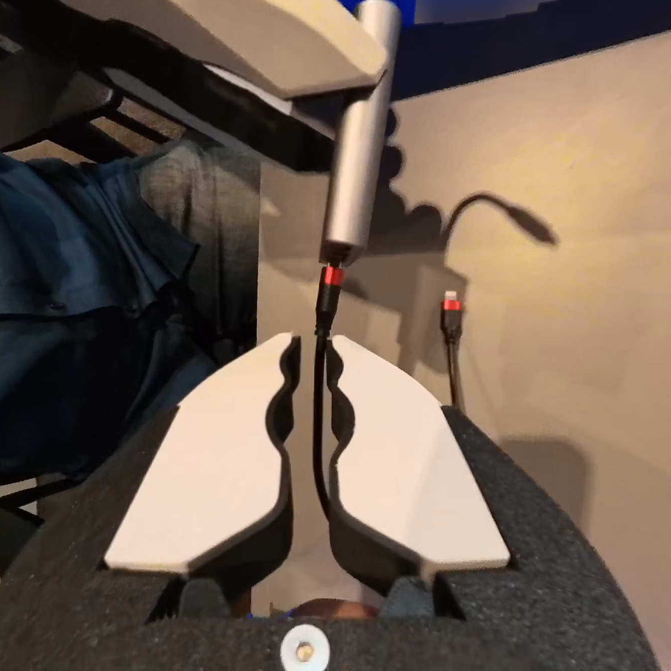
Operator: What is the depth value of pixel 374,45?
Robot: It's roughly 3.5 in from the lens.
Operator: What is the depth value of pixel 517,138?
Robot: It's roughly 9.1 in from the lens.
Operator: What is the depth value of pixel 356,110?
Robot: It's roughly 3.8 in from the lens.
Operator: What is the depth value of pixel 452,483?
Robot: It's roughly 3.0 in from the lens.
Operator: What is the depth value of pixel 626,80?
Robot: It's roughly 8.3 in from the lens.
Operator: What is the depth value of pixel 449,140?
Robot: It's roughly 9.7 in from the lens.
